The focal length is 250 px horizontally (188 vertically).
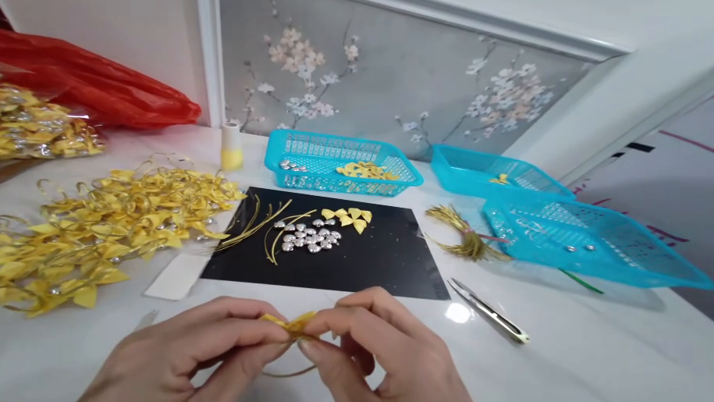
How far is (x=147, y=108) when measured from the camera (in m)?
0.38

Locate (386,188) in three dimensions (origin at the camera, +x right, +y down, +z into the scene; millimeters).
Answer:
(56, -33, 503)

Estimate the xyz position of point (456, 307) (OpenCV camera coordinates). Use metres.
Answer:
(0.116, 0.169, 0.319)

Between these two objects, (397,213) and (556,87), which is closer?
(397,213)

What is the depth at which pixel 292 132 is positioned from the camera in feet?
1.66

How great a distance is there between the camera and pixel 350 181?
0.49 metres

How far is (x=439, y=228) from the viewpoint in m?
0.44

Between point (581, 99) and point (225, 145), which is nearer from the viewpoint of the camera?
point (225, 145)

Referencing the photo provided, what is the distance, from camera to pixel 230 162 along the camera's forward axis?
39.6cm

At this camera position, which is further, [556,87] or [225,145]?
[556,87]

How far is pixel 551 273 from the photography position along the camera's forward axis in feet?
1.41

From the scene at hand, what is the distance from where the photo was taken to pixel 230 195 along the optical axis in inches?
14.13

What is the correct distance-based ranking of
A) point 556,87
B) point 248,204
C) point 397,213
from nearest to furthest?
point 248,204 → point 397,213 → point 556,87

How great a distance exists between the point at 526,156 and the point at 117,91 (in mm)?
922

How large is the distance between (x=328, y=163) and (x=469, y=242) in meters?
0.33

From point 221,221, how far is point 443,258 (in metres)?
0.33

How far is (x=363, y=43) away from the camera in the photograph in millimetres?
462

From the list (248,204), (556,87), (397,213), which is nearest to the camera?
(248,204)

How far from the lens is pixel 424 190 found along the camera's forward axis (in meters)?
0.56

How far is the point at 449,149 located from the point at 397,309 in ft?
1.96

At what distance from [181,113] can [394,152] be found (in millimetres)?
443

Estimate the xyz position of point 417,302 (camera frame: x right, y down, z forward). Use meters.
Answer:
(0.070, 0.160, 0.311)

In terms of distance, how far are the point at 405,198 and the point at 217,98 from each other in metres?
0.49
